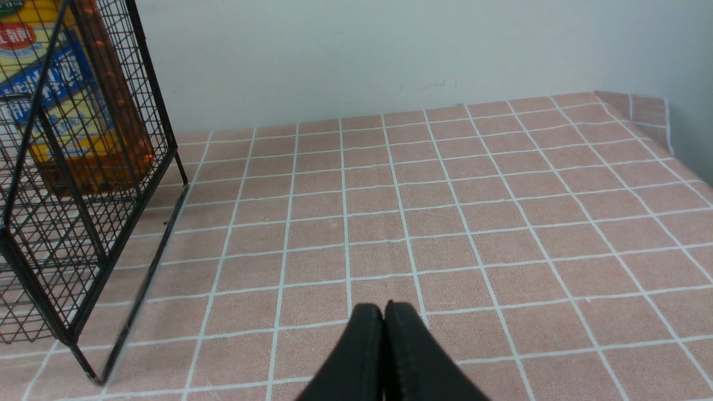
- how much farther the spot at pixel (180, 18) is than the spot at pixel (688, 291): 17.5 cm
- the spot at pixel (298, 363) depth (from camera): 31.7 cm
- the spot at pixel (268, 299) → the spot at pixel (298, 363) length: 6.4 cm
- distance camera to the spot at pixel (615, 70): 59.4 cm
- farther object (the spot at pixel (526, 210) | the spot at pixel (268, 299)): the spot at pixel (526, 210)
- range to the spot at pixel (197, 35): 52.7 cm
- measured distance the spot at pixel (526, 210) to the spot at pixel (180, 18): 38.8 cm
